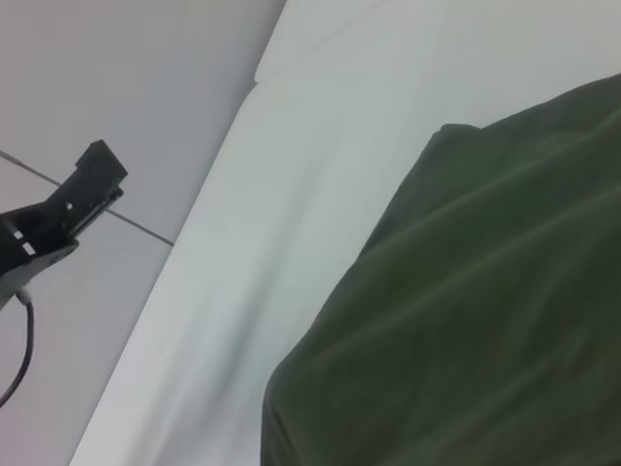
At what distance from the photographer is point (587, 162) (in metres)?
0.351

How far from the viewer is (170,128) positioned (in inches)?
37.15

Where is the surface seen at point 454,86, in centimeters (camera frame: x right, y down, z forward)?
(9.0, -9.2, 51.8)

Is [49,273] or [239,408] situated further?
[49,273]

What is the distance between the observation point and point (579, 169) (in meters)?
0.353

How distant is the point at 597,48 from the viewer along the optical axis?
404mm

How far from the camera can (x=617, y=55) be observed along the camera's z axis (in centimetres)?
38.7

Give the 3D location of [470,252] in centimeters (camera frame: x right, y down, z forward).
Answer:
(7.6, 0.9, 39.0)

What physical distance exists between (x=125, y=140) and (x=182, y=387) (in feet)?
1.127

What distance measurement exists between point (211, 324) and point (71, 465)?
278 millimetres

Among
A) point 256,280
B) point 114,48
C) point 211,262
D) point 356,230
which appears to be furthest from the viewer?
point 114,48

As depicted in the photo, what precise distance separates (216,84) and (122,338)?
0.315 metres

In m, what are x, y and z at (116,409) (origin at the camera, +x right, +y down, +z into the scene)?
(-0.191, 0.174, 0.813)

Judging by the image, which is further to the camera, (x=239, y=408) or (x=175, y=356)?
(x=175, y=356)

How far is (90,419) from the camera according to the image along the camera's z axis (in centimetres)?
87.3

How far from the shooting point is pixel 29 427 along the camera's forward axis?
0.842 meters

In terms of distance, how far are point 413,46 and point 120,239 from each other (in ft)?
1.424

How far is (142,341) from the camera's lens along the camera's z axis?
85.1cm

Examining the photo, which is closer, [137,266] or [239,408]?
[239,408]

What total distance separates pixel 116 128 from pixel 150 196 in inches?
3.23

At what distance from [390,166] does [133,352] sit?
16.84 inches

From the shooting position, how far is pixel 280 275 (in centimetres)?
61.6

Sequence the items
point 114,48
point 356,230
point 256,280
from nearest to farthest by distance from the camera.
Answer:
1. point 356,230
2. point 256,280
3. point 114,48
